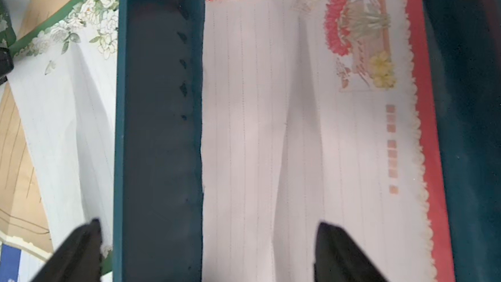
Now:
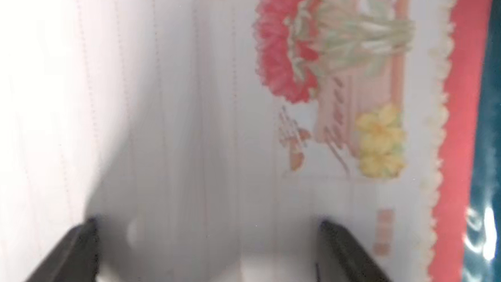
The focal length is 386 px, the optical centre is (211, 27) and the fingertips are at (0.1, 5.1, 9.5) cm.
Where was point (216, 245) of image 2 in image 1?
[308, 125]
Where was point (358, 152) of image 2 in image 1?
[372, 75]
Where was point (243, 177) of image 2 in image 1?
[321, 93]
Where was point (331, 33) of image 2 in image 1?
[353, 21]
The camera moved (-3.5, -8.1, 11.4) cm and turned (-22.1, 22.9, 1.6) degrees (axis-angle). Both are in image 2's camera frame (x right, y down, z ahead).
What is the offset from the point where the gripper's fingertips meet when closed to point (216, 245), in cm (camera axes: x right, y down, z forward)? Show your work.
Match in image 1: (308, 125)
Lens distortion: small
With the camera's turn undone = (308, 125) rotated by (22.1, -22.9, -1.6) degrees = (150, -29)
Disparity in y = -29 − 245 = -274 px
Pixels from centre = -29 − 27 = -56 px
Depth = (focal length × move down − pixels from centre × move ahead) ÷ disparity = (386 × (-8.1) − (-56) × 11.4) ÷ (-274) = (-3126.6 − (-638.4)) ÷ (-274) = -2488.2 ÷ (-274) = 9.1 cm
Right of the camera ≈ 0.1 cm
Down from the camera ≈ 4.8 cm
Offset = (right, down, depth) − fingertips = (0.1, 4.8, 9.1) − (0.1, 5.1, 9.5) = (0.0, -0.3, -0.4) cm
Would closing now pinch that exact spot? yes
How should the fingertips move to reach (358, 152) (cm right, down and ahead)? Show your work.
Match in image 1: (372, 75)
Lens distortion: small
With the camera's turn undone = (372, 75) rotated by (22.1, -22.9, -1.6) degrees = (209, -79)
Disparity in y = -79 − 152 = -231 px
Pixels from centre = -79 − 27 = -106 px
Depth = (focal length × move down − pixels from centre × move ahead) ÷ disparity = (386 × (-8.1) − (-106) × 11.4) ÷ (-231) = (-3126.6 − (-1208.4)) ÷ (-231) = -1918.2 ÷ (-231) = 8.3 cm
Right of the camera ≈ 3.2 cm
Down from the camera ≈ 2.5 cm
Offset = (right, down, depth) − fingertips = (3.2, 2.5, 8.3) − (0.1, 5.1, 9.5) = (3.1, -2.6, -1.2) cm
Would closing now pinch that exact spot? no
